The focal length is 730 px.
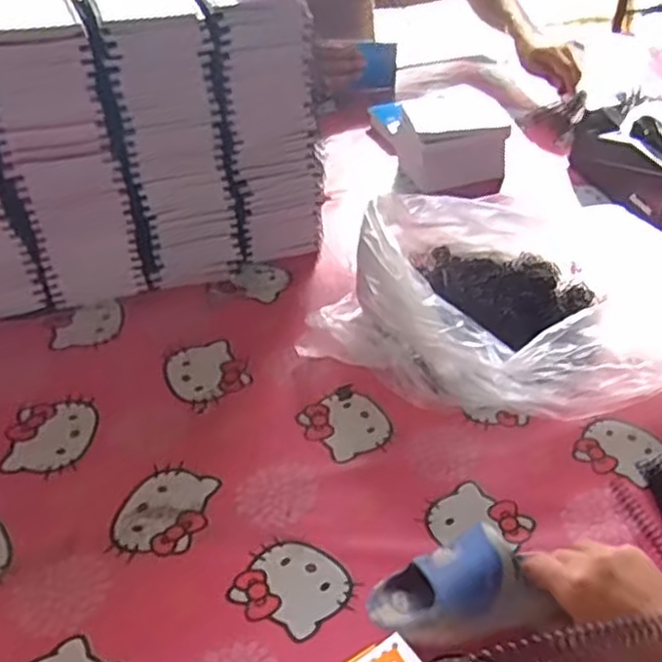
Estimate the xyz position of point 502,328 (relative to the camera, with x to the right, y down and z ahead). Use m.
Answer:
(0.176, -0.003, 0.732)

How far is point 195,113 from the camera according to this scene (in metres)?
0.746

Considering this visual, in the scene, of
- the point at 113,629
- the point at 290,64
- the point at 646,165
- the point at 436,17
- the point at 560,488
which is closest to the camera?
the point at 113,629

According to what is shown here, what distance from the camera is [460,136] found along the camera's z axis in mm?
974

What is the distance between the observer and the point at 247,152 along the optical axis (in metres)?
0.801

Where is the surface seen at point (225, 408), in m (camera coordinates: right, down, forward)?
(-0.095, 0.074, 0.717)

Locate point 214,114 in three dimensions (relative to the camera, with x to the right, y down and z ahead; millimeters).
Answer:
(-109, -211, 757)

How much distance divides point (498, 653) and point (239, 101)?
22.21 inches

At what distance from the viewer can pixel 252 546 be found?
60.5 cm

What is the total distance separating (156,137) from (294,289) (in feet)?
0.694

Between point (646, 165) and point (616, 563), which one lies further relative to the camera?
point (646, 165)

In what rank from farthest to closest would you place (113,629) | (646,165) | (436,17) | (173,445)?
(436,17), (646,165), (173,445), (113,629)

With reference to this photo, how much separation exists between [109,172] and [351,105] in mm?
534

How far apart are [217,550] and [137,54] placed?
438mm

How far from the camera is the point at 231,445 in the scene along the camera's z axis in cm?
68.5

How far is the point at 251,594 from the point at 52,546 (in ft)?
0.542

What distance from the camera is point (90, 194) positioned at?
2.495 feet

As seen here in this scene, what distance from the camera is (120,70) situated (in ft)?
2.307

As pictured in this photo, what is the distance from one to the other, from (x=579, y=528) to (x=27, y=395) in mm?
519

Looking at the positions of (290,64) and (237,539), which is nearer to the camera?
(237,539)

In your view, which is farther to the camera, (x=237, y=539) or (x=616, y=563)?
(x=237, y=539)

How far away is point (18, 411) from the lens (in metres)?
0.728

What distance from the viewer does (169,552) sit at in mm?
608
